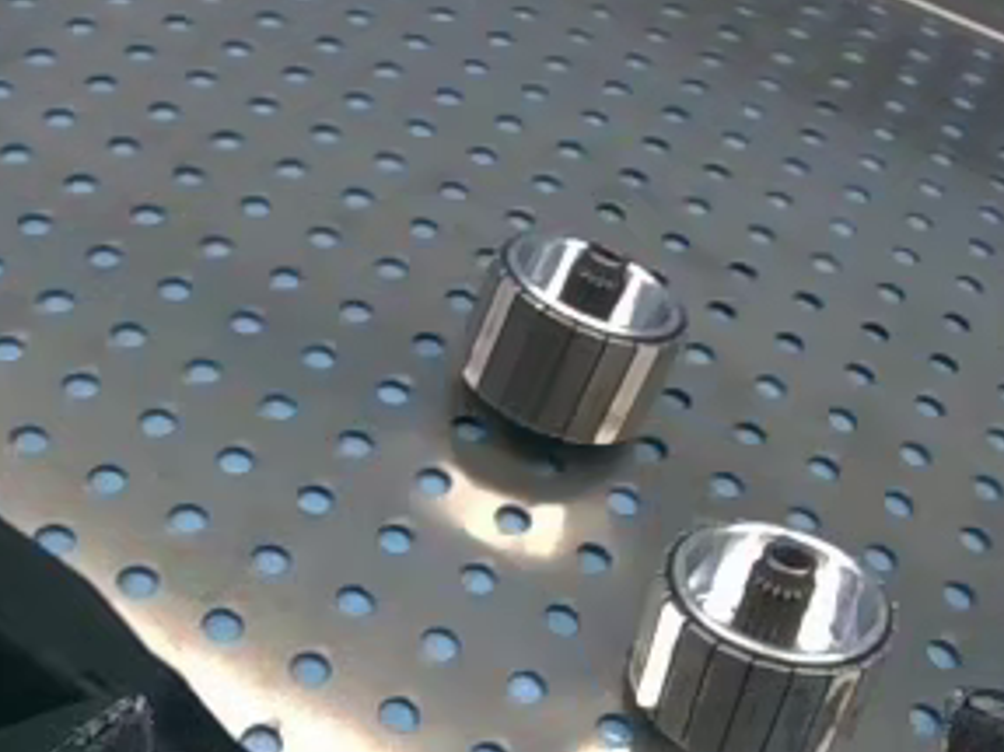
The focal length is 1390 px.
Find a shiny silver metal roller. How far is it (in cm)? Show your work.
Location: (575, 337)
Endpoints: (484, 296), (660, 384)
Span in pixels = √((660 − 484)² + (384 − 296)²) = 197 px
True span ≈ 3.5 cm
Depth = focal length × true span / span in pixels = 1390 × 3.5 / 197 = 24.7 cm
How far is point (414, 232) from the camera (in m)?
0.299
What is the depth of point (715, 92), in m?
0.355
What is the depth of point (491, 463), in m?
0.258
